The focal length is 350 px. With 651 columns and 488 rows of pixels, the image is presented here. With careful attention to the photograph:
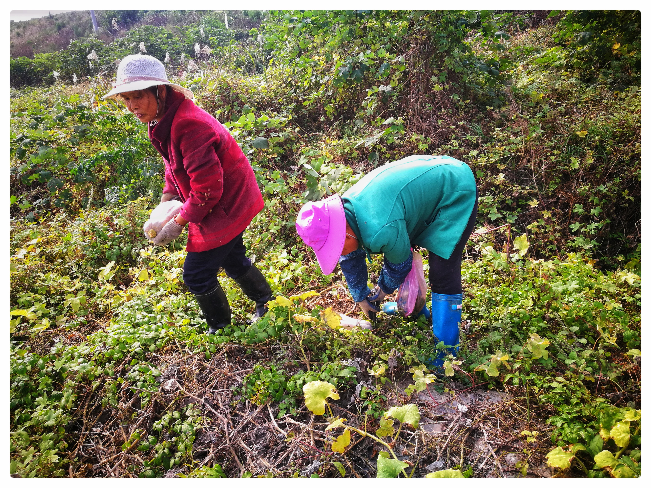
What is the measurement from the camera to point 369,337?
215cm

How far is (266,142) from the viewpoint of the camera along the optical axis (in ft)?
11.8

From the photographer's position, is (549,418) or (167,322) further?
(167,322)

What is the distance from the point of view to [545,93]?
391 cm

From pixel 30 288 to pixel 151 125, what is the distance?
2019 millimetres

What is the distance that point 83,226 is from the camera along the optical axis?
343 centimetres

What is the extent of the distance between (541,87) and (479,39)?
38.0 inches

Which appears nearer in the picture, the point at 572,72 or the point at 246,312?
the point at 246,312

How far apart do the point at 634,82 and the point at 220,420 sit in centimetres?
494

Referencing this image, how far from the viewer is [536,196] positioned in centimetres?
338

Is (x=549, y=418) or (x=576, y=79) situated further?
(x=576, y=79)

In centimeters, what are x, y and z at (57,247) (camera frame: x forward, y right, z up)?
(326, -249, -3)

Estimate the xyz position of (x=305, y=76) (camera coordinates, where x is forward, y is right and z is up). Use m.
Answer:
(4.84, -0.27, 2.31)

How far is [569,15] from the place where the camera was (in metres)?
3.80

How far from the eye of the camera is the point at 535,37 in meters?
5.18

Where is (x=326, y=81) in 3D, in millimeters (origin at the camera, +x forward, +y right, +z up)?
(4527, 7, 2096)

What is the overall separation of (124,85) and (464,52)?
3.91 meters

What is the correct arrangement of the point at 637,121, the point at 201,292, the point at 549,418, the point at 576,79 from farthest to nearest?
the point at 576,79 → the point at 637,121 → the point at 201,292 → the point at 549,418

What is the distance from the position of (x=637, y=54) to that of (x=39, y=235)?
6204 millimetres

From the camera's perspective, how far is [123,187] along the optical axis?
3914 mm

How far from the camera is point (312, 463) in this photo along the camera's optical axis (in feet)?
5.29

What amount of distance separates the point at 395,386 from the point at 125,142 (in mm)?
3762

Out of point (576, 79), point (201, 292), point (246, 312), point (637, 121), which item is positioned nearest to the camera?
point (201, 292)
